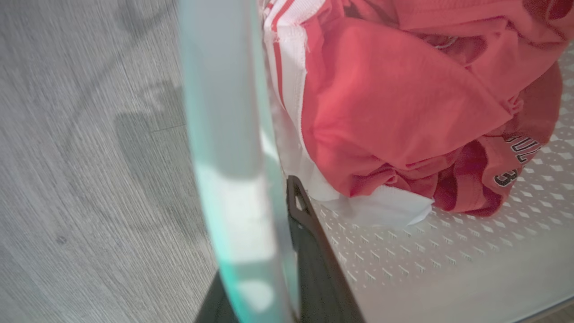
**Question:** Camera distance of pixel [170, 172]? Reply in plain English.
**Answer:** Pixel [170, 172] sits 209 mm from the camera.

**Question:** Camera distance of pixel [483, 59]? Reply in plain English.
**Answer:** Pixel [483, 59] sits 143 mm from the camera.

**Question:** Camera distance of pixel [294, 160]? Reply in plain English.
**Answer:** Pixel [294, 160] sits 168 mm from the camera.

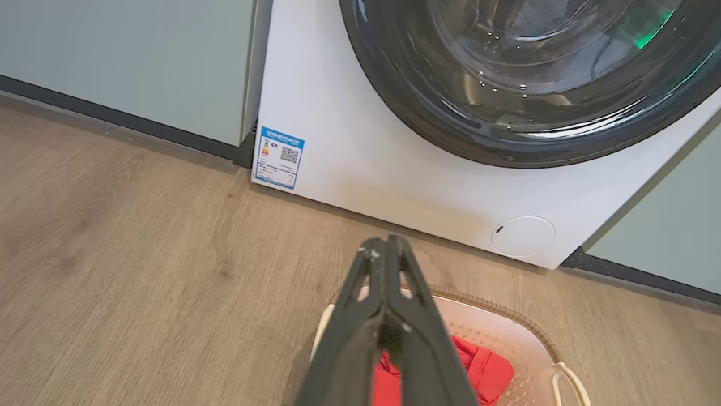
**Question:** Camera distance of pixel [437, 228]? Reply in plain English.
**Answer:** Pixel [437, 228] sits 730 mm from the camera.

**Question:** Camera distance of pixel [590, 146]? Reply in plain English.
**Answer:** Pixel [590, 146] sits 518 mm from the camera.

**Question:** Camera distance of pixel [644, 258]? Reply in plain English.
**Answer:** Pixel [644, 258] sits 741 mm from the camera.

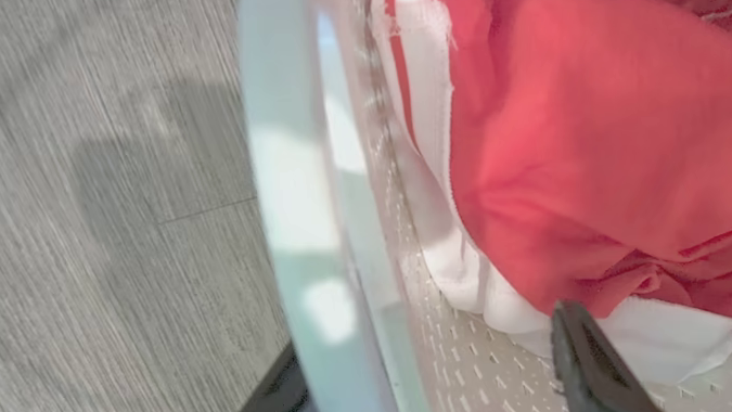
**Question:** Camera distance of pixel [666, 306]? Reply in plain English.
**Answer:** Pixel [666, 306] sits 189 mm from the camera.

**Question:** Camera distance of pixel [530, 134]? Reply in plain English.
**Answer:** Pixel [530, 134] sits 170 mm from the camera.

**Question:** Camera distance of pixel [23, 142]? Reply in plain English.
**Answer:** Pixel [23, 142] sits 248 mm from the camera.

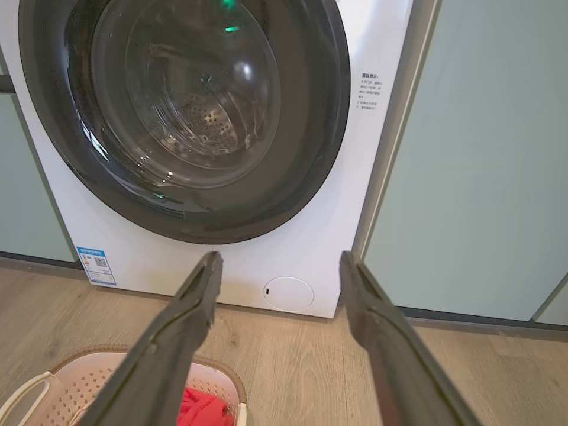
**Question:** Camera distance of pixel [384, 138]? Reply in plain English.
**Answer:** Pixel [384, 138] sits 479 mm from the camera.

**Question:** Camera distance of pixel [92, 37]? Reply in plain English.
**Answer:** Pixel [92, 37] sits 410 mm from the camera.

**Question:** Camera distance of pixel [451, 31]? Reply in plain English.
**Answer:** Pixel [451, 31] sits 396 mm from the camera.

